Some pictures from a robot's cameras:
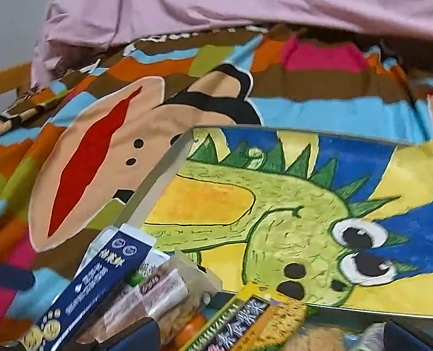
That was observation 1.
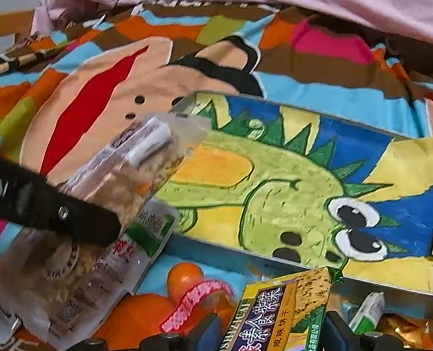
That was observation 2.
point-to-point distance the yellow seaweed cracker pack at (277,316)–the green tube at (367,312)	106 millimetres
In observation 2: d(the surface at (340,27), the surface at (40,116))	525 millimetres
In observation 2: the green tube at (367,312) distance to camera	201 millimetres
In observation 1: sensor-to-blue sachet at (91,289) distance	264 millimetres
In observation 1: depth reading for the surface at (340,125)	459 millimetres
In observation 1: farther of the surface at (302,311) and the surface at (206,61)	The surface at (206,61)
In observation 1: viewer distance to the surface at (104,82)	574 millimetres
